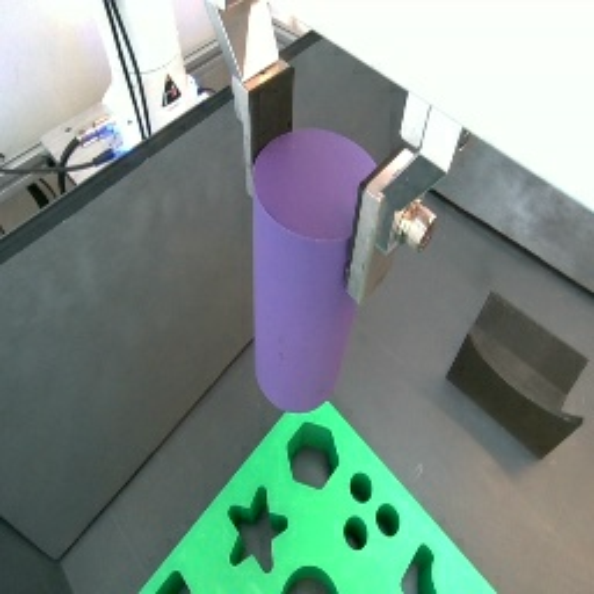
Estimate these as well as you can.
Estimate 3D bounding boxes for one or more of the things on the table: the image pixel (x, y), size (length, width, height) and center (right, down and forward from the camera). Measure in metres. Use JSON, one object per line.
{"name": "black curved block", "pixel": [511, 365], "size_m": [0.119, 0.110, 0.063], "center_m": [0.264, 0.060, 0.432]}

